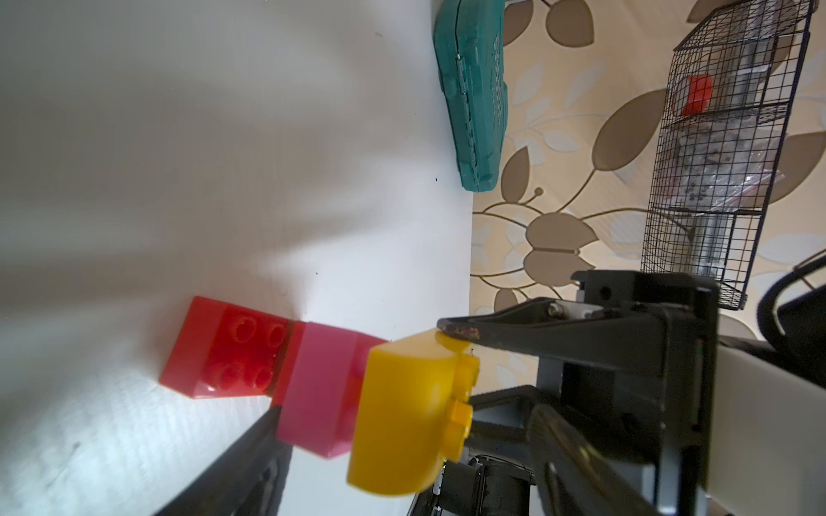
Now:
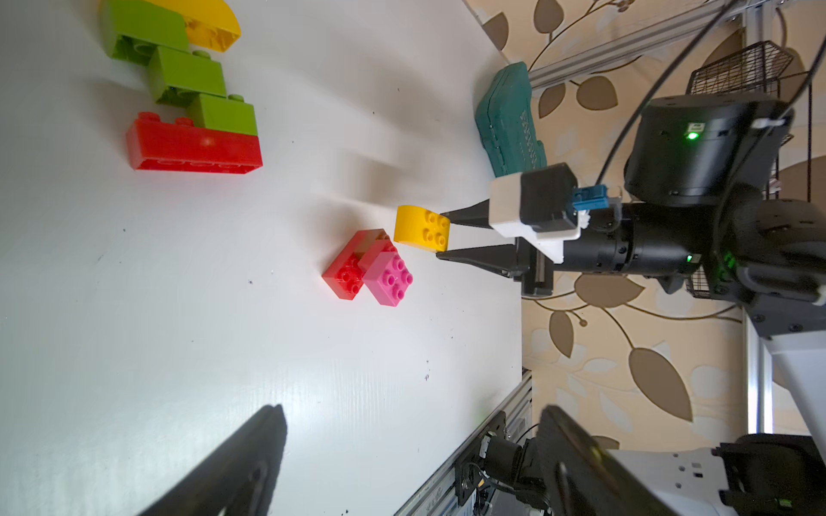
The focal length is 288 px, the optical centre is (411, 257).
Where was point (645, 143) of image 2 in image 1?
moved
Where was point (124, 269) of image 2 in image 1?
out of view
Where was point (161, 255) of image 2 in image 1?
out of view
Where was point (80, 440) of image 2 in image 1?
out of view
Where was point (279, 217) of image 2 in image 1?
out of view
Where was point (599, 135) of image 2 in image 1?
[567, 81]
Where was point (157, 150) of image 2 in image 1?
out of view
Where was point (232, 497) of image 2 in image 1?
on the gripper
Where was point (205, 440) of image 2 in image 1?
out of view
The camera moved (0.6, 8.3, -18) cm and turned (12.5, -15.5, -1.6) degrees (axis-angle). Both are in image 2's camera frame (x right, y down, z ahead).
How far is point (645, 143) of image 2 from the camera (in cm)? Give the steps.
Match in image 1: it moved, so can't triangulate
Depth by eye: about 21.0 cm
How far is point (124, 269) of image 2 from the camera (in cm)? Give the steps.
Match in image 1: out of view, so can't triangulate
Depth by eye: about 16.9 cm
